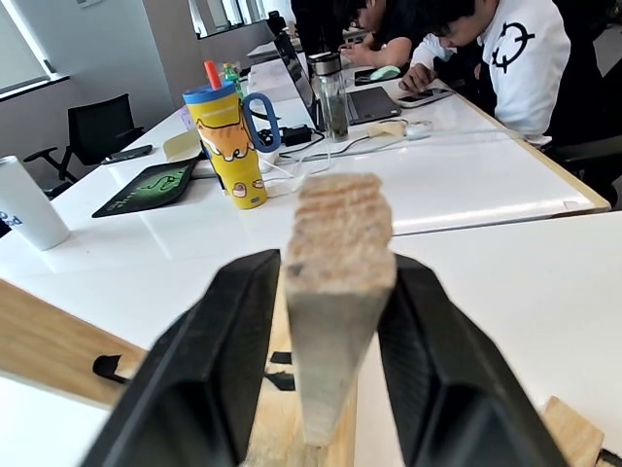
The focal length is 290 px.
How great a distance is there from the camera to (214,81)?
453 mm

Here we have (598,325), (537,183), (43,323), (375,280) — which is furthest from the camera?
(537,183)

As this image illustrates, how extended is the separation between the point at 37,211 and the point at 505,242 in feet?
2.589

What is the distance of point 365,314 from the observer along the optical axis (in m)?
0.072

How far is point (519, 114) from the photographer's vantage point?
696 millimetres

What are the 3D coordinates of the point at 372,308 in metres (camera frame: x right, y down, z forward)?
(0.013, 0.015, 0.071)

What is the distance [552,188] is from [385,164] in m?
0.278

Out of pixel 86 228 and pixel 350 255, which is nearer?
pixel 350 255

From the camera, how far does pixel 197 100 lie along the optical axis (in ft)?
1.474

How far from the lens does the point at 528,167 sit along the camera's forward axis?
1.628ft

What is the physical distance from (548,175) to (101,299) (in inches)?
27.85

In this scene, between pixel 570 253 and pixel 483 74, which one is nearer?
pixel 570 253

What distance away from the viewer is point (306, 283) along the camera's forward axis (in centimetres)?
6.8

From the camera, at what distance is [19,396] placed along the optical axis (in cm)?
32.5

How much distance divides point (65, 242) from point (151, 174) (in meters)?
0.298

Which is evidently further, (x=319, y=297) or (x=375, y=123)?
(x=375, y=123)

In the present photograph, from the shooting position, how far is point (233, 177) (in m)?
0.527

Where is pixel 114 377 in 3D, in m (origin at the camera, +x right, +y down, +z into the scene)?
(-0.108, 0.069, 0.158)

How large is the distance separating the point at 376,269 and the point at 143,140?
1.333m

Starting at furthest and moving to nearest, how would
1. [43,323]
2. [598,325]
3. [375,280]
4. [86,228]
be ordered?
[86,228] → [598,325] → [43,323] → [375,280]

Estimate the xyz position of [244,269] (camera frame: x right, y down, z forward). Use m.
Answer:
(-0.018, 0.005, 0.075)

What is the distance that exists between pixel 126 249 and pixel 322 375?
1.826ft

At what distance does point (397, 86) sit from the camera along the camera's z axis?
3.342ft
